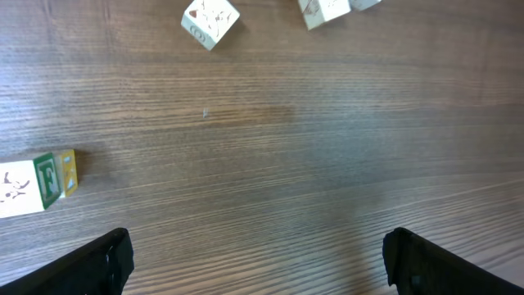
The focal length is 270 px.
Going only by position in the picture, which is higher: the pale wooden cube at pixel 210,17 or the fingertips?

The pale wooden cube at pixel 210,17 is higher in the picture.

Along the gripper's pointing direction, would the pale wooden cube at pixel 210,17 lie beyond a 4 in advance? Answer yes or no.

Yes.

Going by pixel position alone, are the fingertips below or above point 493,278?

In the 2D image, the fingertips are above point 493,278.

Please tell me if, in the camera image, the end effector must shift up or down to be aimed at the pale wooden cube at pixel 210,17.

Needs to go up.

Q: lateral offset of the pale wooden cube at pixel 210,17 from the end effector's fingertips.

1.5 in to the left or so.

